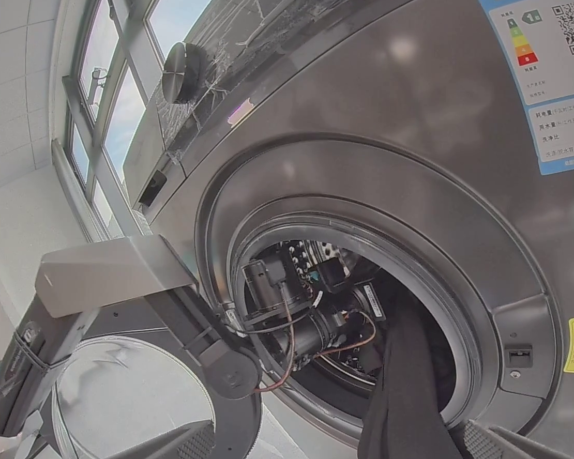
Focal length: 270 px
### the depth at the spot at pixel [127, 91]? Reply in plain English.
The camera is 171.3 centimetres from the spot at pixel [127, 91].

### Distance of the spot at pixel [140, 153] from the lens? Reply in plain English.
The spot at pixel [140, 153] sits about 37.0 centimetres away.

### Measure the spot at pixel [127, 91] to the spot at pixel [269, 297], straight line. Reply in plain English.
About 209.0 centimetres apart.

